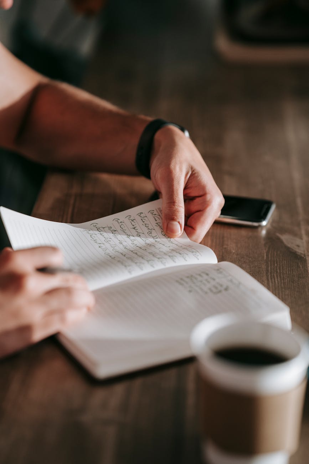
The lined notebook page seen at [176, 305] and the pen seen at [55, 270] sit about 111 mm from each other.
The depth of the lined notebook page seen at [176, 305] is 657 mm.
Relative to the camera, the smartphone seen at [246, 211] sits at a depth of 839 mm.
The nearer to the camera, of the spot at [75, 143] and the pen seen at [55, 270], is the pen seen at [55, 270].
